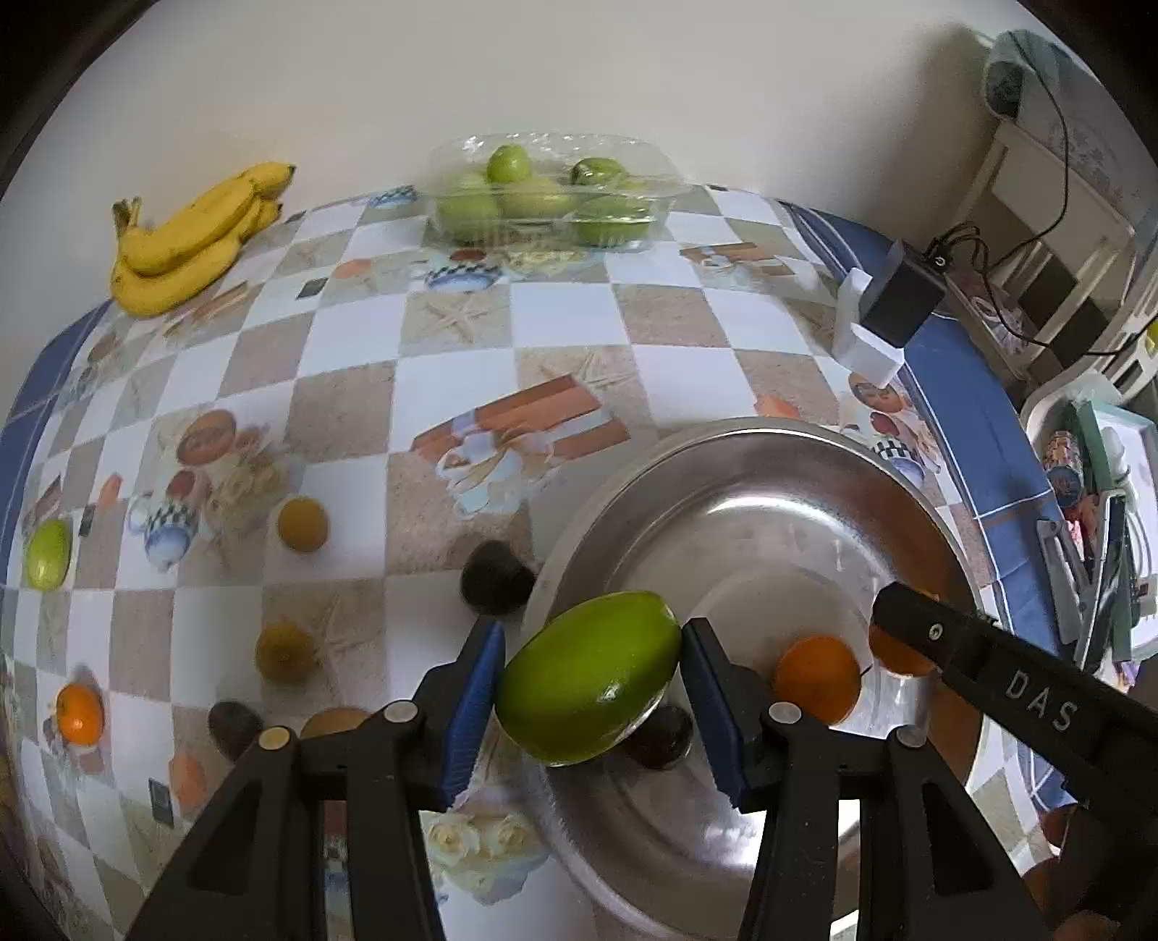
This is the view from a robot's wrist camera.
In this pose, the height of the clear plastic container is fifty-five millimetres.
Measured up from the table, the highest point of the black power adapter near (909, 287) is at ninety-four millimetres.
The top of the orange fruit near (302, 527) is nineteen millimetres above the table.
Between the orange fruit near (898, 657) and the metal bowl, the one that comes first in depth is the orange fruit.
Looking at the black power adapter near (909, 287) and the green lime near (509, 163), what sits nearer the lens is the black power adapter.
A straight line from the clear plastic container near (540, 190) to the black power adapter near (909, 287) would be two hundred forty-three millimetres long.
